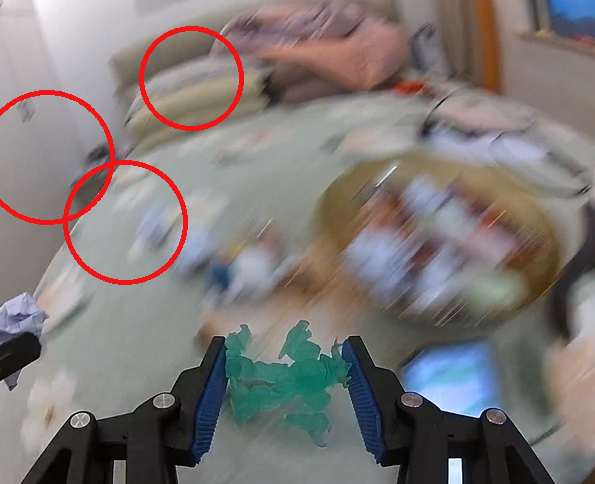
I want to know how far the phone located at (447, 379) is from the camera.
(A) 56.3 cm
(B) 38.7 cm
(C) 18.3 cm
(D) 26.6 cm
C
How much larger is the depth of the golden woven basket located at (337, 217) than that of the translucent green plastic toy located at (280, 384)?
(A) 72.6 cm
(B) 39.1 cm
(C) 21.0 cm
C
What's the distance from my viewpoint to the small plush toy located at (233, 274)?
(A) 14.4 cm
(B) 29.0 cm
B
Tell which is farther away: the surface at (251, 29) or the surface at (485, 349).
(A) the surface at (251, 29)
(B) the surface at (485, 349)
A
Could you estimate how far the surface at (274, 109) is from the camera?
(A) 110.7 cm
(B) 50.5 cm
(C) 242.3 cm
A
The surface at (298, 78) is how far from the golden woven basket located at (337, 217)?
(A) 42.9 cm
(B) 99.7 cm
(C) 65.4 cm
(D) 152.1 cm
B
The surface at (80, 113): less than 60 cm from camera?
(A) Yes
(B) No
B
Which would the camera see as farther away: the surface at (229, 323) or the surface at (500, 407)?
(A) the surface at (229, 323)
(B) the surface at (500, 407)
A
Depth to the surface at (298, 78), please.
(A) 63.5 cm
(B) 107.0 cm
B
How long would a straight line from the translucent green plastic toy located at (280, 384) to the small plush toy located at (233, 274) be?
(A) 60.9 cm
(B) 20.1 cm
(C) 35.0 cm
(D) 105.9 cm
B
